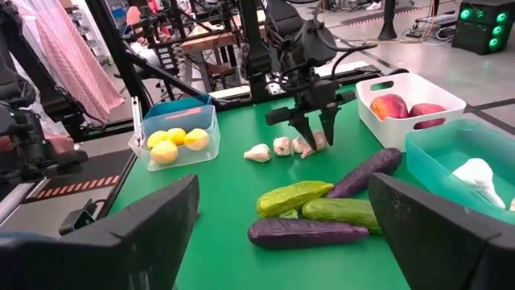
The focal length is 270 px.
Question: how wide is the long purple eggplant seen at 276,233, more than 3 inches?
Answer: No

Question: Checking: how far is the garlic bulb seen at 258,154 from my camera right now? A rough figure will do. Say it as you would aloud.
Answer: Twenty-three inches

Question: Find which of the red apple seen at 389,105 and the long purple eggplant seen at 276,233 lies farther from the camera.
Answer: The red apple

